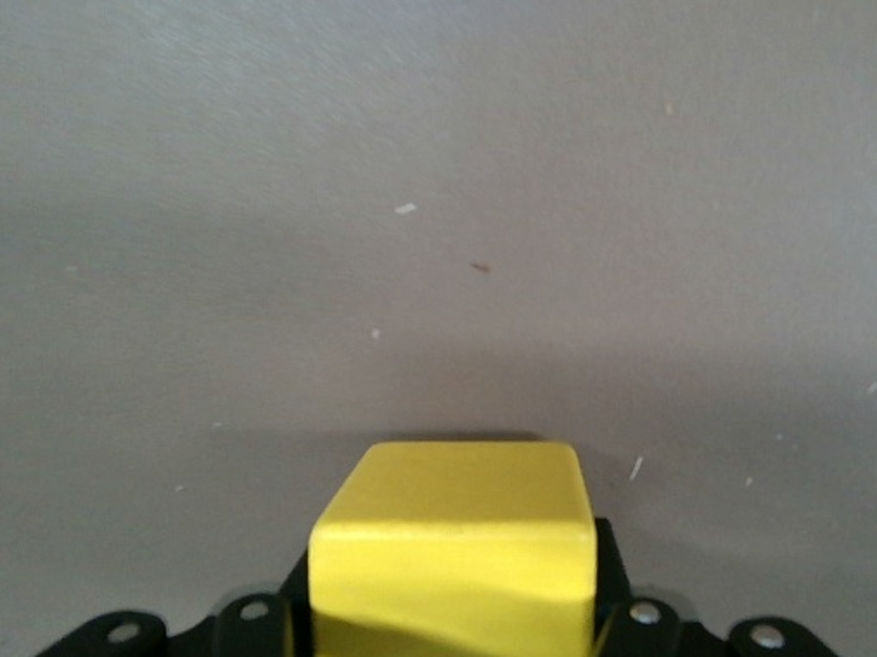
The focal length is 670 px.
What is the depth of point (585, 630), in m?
0.12
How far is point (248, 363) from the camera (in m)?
0.17
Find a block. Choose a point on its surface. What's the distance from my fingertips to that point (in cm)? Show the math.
Where the fingertips would meet: pixel (472, 555), depth ≈ 16.4 cm
Block: pixel (452, 550), depth ≈ 12.0 cm
Forward = object depth - fingertip depth = 12.0 - 16.4 = -4.4 cm
Right of the fingertips ≈ -0.1 cm
Down from the fingertips ≈ -1.7 cm
Distance = sqrt(forward^2 + right^2 + down^2) = sqrt((-4.4)^2 + (-0.1)^2 + (-1.7)^2) = 4.7 cm
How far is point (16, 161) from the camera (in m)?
0.17
